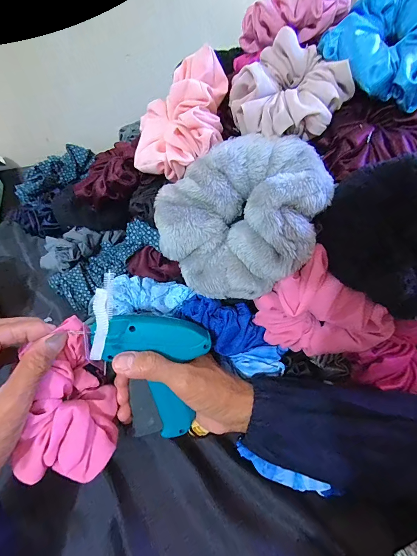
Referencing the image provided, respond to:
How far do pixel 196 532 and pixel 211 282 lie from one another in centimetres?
22.6

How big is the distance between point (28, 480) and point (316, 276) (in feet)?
0.874

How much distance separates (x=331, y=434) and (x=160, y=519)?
0.570 ft

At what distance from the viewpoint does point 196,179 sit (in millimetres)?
245

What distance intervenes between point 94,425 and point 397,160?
0.311 meters

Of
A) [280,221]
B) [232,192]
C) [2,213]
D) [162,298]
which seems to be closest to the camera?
[280,221]

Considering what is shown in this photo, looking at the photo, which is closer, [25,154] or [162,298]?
[162,298]

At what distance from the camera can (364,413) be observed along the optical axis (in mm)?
262

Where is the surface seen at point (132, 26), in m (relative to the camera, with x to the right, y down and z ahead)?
(-0.145, -0.478, 0.562)

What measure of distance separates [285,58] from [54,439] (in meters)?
0.368

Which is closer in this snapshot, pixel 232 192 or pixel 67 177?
pixel 232 192

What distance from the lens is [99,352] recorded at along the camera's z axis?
0.714 ft

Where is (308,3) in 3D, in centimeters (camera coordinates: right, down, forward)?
(9.1, -25.0, 27.0)

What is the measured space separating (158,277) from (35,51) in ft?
1.686

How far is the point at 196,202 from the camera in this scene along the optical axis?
0.801 ft

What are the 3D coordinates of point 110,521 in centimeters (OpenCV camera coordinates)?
(-8.9, 22.1, 26.9)

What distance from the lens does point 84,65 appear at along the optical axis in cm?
57.6

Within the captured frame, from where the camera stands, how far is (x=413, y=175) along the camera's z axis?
0.692ft

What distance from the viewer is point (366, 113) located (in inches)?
10.89

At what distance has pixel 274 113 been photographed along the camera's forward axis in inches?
9.83

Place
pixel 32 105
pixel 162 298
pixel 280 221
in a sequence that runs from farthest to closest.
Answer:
pixel 32 105 > pixel 162 298 > pixel 280 221

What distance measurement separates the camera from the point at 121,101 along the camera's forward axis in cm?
62.4

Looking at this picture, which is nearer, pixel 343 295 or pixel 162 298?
pixel 343 295
